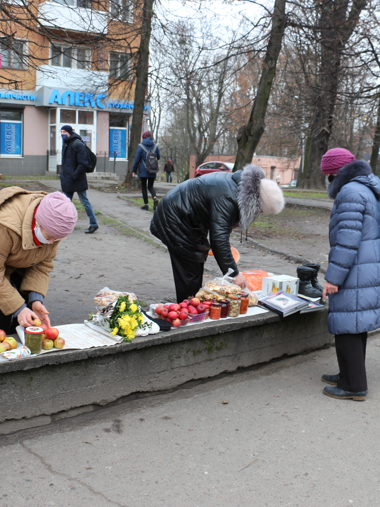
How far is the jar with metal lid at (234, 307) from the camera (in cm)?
453.9
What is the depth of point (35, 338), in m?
3.365
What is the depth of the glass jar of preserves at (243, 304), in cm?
464.1
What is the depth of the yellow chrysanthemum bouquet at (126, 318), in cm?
384.6
